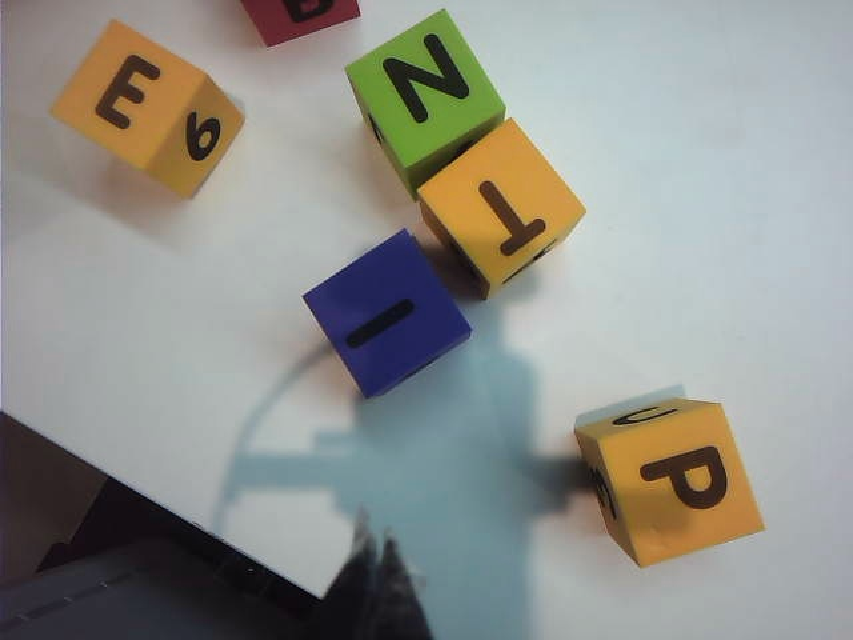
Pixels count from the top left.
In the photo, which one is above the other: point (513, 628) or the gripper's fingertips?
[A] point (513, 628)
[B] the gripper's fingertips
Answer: [B]
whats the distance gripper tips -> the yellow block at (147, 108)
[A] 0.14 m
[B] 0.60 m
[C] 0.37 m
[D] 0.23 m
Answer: [D]
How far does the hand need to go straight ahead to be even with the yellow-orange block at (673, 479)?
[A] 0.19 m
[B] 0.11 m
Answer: [B]
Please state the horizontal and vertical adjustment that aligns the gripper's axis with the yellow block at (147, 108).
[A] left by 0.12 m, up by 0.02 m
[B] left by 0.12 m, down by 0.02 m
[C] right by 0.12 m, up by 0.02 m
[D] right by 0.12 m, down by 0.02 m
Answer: [A]
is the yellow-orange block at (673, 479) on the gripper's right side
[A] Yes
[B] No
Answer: [A]
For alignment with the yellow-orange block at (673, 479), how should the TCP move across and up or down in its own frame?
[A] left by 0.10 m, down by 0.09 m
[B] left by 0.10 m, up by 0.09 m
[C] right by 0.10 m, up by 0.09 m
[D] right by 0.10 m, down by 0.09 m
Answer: [D]
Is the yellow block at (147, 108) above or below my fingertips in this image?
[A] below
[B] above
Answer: [B]
